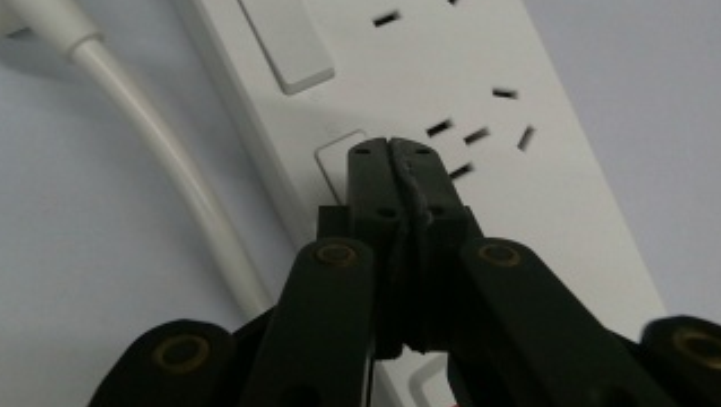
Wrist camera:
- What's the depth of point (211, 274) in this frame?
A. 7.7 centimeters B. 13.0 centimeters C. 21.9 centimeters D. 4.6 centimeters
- B
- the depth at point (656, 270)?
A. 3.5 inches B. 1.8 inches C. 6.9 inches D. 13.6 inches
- C
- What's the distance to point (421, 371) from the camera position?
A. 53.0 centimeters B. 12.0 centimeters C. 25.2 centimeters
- B
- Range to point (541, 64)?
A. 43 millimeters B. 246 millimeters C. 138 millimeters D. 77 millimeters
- C
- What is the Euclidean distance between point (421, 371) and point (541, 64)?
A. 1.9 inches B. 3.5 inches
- B
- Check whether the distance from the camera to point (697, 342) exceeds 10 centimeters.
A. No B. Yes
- A
